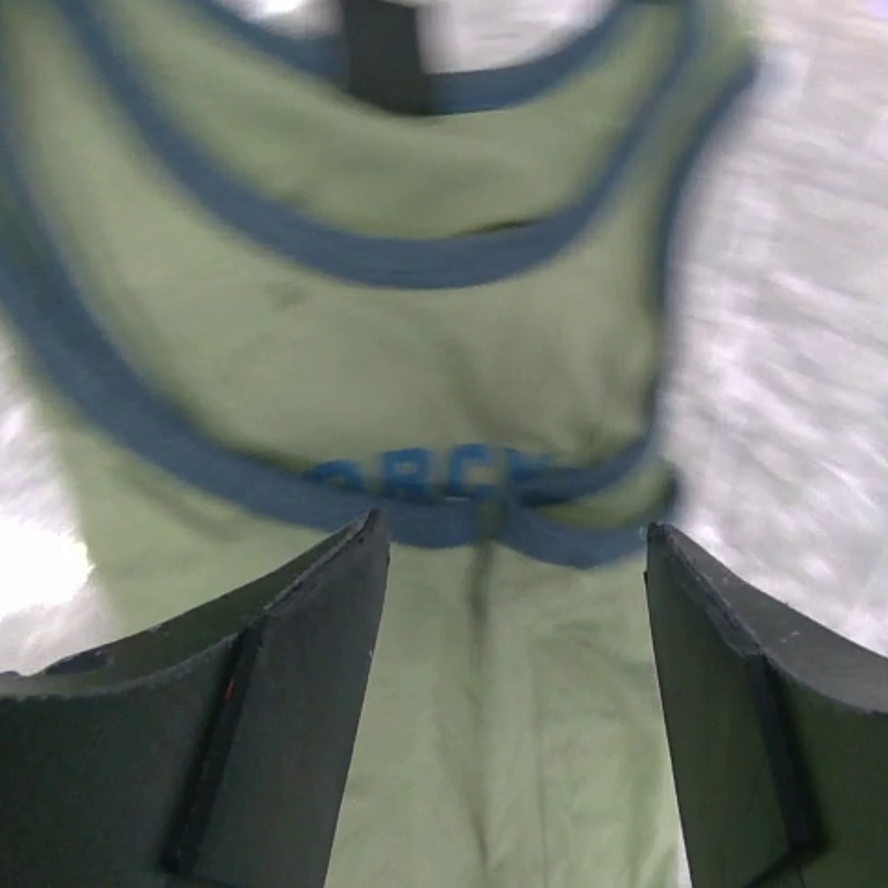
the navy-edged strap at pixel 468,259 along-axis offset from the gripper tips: 5.9 inches
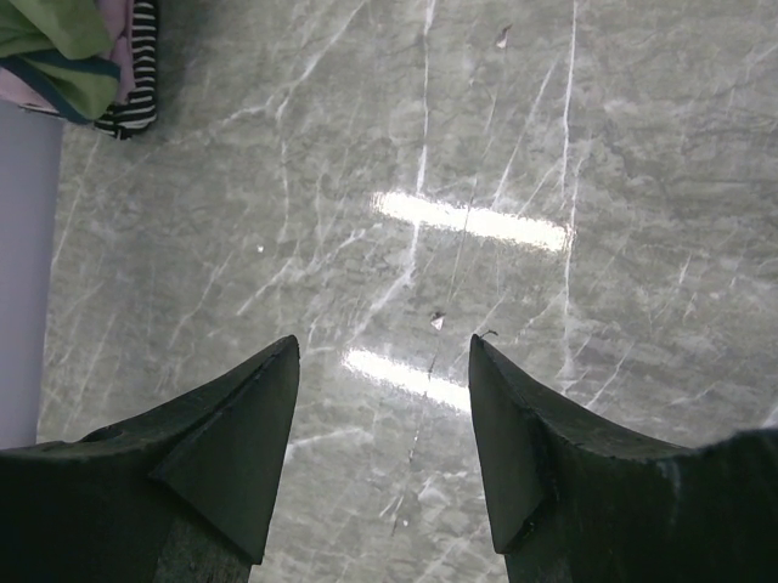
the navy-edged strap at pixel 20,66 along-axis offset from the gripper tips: 11.9 inches
